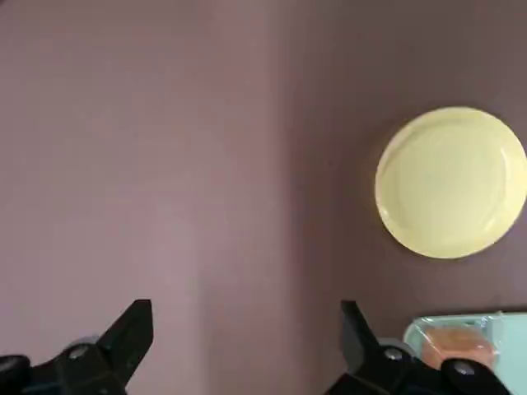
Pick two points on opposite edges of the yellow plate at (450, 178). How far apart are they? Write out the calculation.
Actual size ≈ 18.8 cm
Edges: (451, 108), (451, 257)
Size in the image = 257 - 108 = 149 px
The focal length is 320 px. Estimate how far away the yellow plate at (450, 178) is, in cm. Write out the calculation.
Distance = focal length * actual size / size in the image = 320 * 18.8 / 149 = 40.4 cm
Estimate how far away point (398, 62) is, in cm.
39.1
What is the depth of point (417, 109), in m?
0.398
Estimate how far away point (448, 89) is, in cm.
39.3
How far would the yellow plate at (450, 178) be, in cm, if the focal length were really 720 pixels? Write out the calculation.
Distance = focal length * actual size / size in the image = 720 * 18.8 / 149 = 90.8 cm
